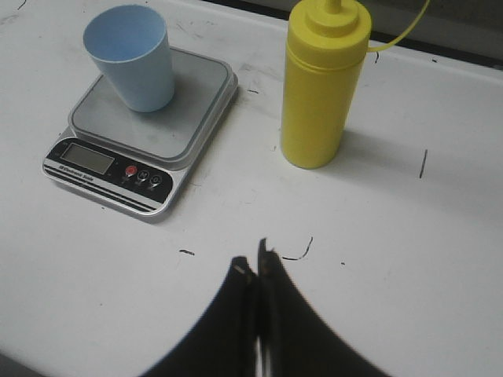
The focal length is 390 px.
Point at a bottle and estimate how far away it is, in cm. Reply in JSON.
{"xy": [328, 31], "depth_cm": 27.4}
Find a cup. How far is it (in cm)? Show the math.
Position in the image: (126, 42)
Edge pixels: (107, 77), (167, 35)
Size in pixels = √((167 - 107)² + (77 - 35)²) = 73 px
Physical size ≈ 6.7 cm
Depth = focal length · physical size / size in pixels = 390 · 6.7 / 73 = 35.8 cm
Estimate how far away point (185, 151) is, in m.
0.386
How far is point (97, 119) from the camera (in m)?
0.411
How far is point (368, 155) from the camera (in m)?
0.423
